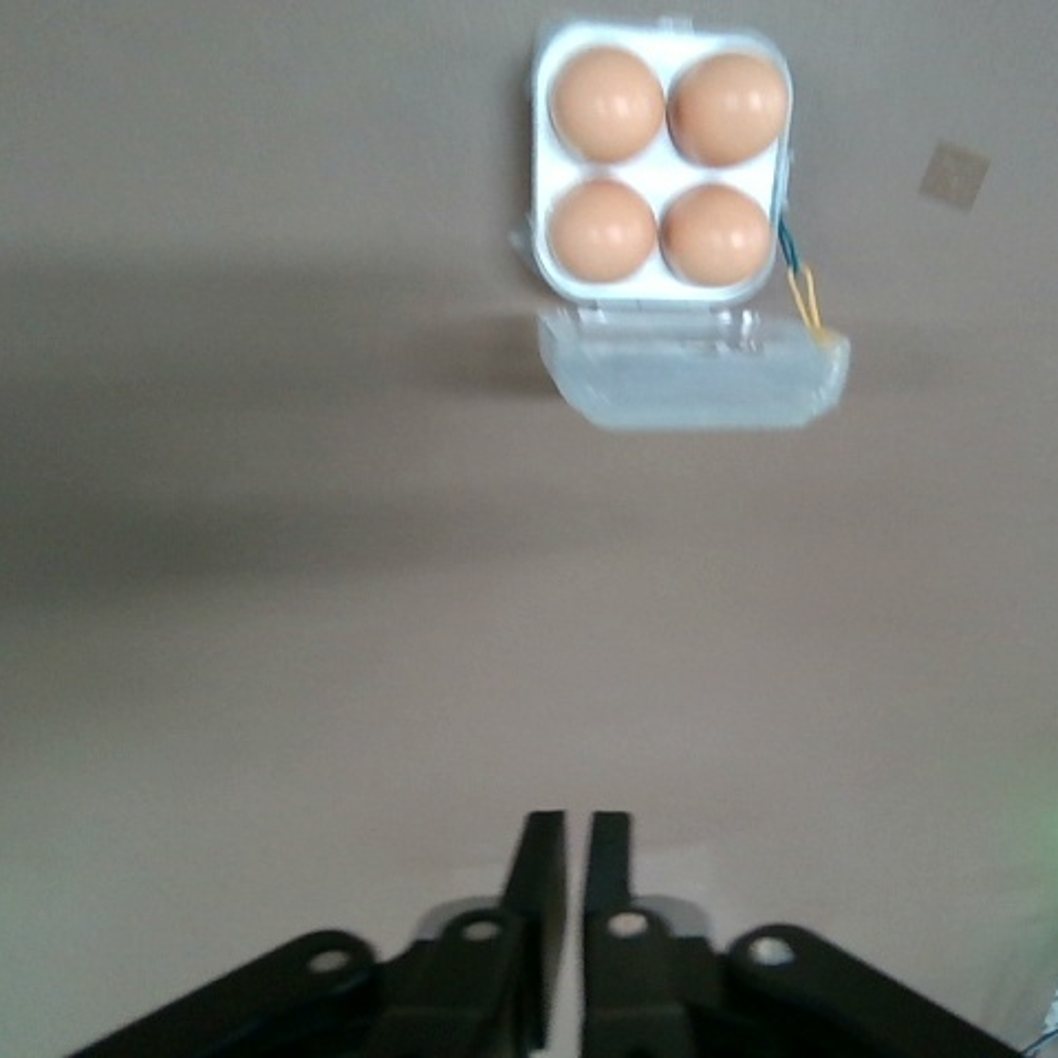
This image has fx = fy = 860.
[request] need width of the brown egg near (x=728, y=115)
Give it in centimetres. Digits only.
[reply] 4.4
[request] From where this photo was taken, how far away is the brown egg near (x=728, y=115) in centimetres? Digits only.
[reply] 31.3
